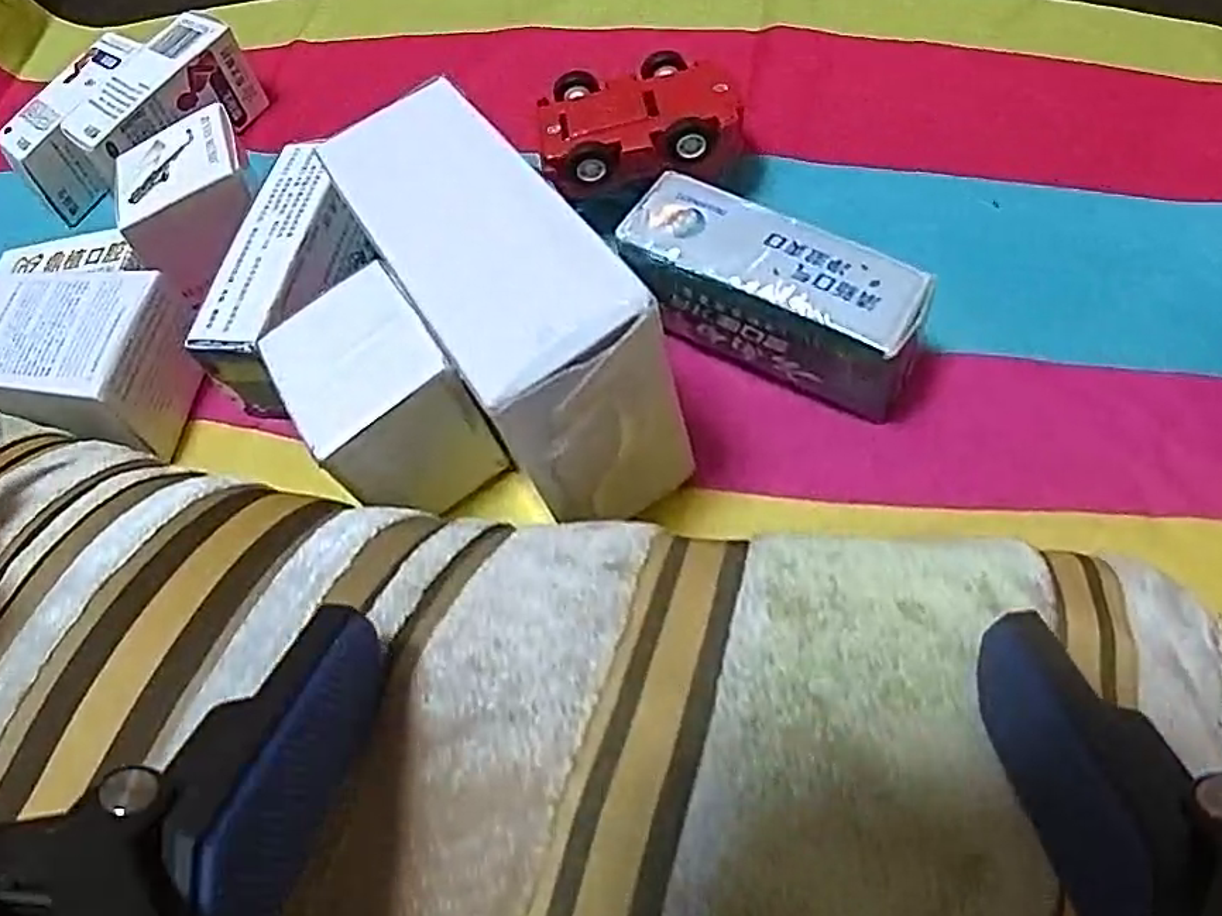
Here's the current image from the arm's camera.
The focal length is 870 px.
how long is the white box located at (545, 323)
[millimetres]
Somewhere around 103 millimetres.
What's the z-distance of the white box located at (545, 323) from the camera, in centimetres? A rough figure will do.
Looks like 14 centimetres.
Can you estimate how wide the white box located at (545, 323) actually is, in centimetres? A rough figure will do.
I'd put it at 3 centimetres.
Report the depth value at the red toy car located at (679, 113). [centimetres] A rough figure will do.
That's 22 centimetres.
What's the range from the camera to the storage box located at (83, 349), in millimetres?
It's 189 millimetres away.
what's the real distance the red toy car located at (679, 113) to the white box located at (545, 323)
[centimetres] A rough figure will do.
~10 centimetres
